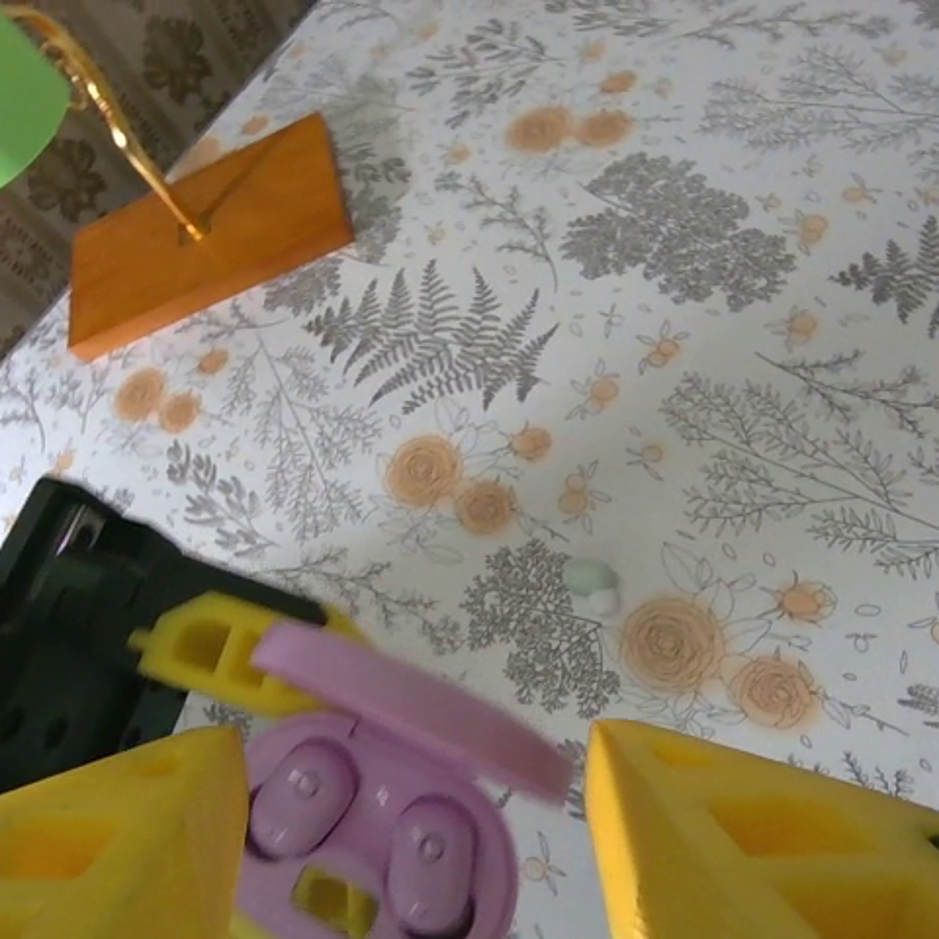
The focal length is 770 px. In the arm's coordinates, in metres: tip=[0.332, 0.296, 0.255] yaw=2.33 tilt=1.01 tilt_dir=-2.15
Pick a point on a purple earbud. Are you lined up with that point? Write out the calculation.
Purple earbud: at (304, 801)
Spot straight below the gripper: (479, 789)
Offset right in the image ≈ -0.037 m
Offset up in the image ≈ 0.002 m
Image right, in the arm's axes = (cos(yaw), sin(yaw)) = (cos(2.33), sin(2.33)) = (-0.688, 0.725)
Image up, in the arm's axes = (-sin(yaw), cos(yaw)) = (-0.725, -0.688)
Move = offset right × image right + offset up × image up = -0.037 × (-0.688, 0.725) + 0.002 × (-0.725, -0.688) = (0.024, -0.028) m
Target = tip + move = (0.332, 0.296) + (0.024, -0.028) = (0.356, 0.268) m
Length of the move = √(0.024² + (-0.028)²) = 0.037 m
Lined up (within 0.02 m)? 0.037 ≥ 0.02, so no
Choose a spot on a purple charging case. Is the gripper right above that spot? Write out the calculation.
Purple charging case: at (425, 738)
Spot straight below the gripper: (479, 789)
Offset right in the image ≈ -0.007 m
Offset up in the image ≈ 0.007 m
Image right, in the arm's axes = (cos(yaw), sin(yaw)) = (cos(2.33), sin(2.33)) = (-0.688, 0.725)
Image up, in the arm's axes = (-sin(yaw), cos(yaw)) = (-0.725, -0.688)
Move = offset right × image right + offset up × image up = -0.007 × (-0.688, 0.725) + 0.007 × (-0.725, -0.688) = (0.000, -0.010) m
Target = tip + move = (0.332, 0.296) + (0.000, -0.010) = (0.332, 0.286) m
Length of the move = √(0.000² + (-0.010)²) = 0.010 m
Lined up (within 0.02 m)? 0.010 < 0.02, so yes
